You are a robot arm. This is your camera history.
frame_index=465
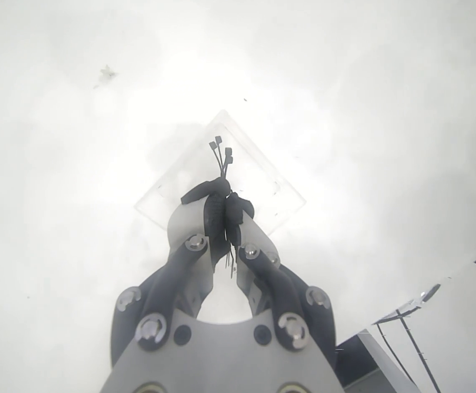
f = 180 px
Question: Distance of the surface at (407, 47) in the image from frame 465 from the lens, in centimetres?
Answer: 16.9

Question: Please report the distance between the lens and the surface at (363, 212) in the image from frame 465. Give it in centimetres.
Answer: 21.2

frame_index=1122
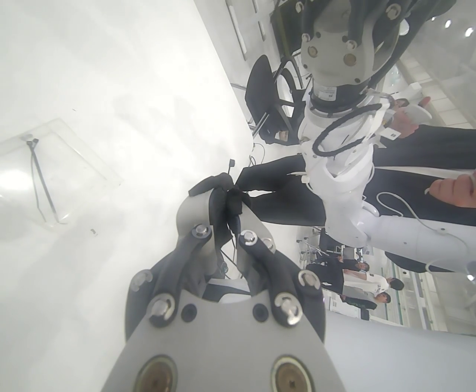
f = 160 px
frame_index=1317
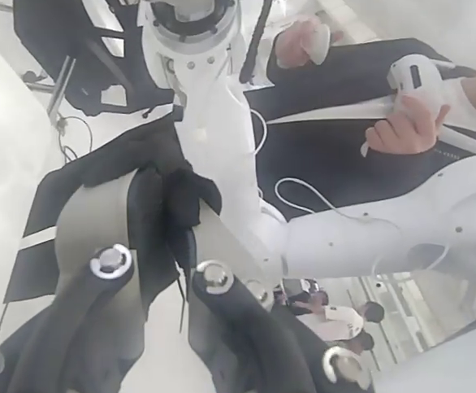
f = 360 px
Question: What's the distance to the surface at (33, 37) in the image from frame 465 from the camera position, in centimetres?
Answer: 12.6

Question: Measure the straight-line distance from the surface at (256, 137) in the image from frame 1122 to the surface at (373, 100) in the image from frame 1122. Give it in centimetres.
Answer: 183.6

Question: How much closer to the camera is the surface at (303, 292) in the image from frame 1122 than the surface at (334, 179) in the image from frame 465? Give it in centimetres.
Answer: 12.6

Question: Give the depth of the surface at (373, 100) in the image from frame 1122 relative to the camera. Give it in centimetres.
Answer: 17.5

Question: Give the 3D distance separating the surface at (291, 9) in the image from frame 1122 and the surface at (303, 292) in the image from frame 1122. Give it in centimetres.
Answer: 348.3

